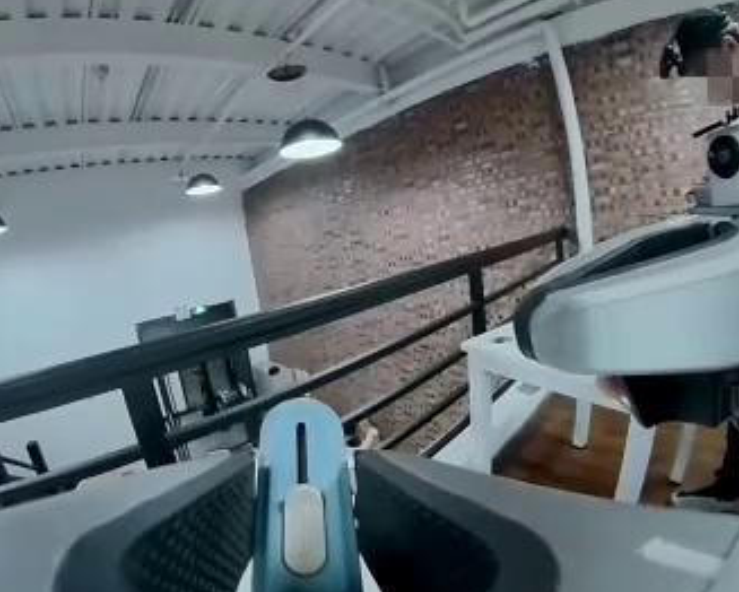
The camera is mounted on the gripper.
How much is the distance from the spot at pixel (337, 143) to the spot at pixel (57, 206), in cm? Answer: About 486.4 centimeters, straight-line.
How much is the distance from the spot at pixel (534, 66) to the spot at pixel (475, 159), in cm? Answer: About 103.4 centimeters, straight-line.
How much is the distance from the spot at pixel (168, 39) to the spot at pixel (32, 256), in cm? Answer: About 439.6 centimeters, straight-line.
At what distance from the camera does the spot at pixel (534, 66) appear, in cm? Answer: I'd estimate 266.9 centimeters.
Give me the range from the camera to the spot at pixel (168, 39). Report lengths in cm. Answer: 197.3 centimeters.
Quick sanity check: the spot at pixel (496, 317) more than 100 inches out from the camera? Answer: Yes.
